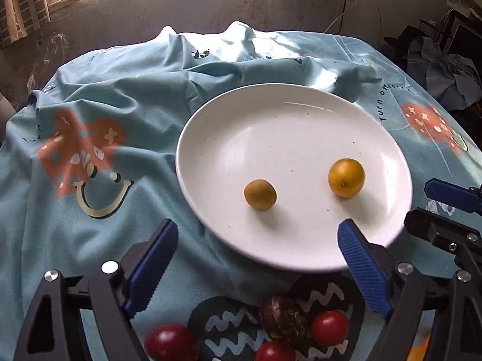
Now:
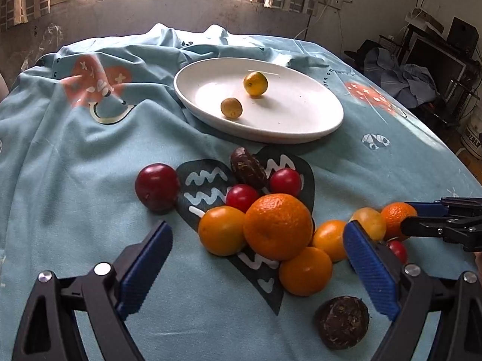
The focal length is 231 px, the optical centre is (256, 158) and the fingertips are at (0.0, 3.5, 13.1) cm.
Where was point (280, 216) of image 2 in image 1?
out of view
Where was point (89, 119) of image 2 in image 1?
[77, 216]
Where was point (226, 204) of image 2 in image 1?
out of view
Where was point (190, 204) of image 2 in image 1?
[213, 354]
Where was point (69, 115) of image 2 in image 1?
[54, 209]
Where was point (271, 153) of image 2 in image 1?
[315, 283]
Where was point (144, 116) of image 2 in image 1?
[142, 211]
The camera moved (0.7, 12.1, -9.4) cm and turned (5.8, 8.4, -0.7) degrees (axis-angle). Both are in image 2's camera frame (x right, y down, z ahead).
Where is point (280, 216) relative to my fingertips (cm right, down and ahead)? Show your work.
Match in image 1: out of view, so can't triangulate
Depth ≈ 13.7 cm
Right of the camera = (x - centre x) * depth / focal length = (280 - 256) * 13.7 / 231 = 1.4 cm
Down from the camera = (y - centre y) * depth / focal length = (216 - 158) * 13.7 / 231 = 3.4 cm
Offset = (right, down, depth) - fingertips = (1.4, 3.4, 13.7) - (0.0, 3.5, 13.1) = (1.4, -0.1, 0.6) cm
If I closed now, would that point be between the fingertips? maybe
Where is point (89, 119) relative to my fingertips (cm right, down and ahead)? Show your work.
Match in image 1: (77, 216)
Lens distortion: too large to triangulate
Depth ≈ 23.0 cm
Right of the camera ≈ -21.0 cm
Down from the camera ≈ -4.9 cm
Offset = (right, down, depth) - fingertips = (-21.0, -4.9, 23.0) - (0.0, 3.5, 13.1) = (-21.0, -8.4, 9.9) cm
If I closed now, would that point be between the fingertips? no
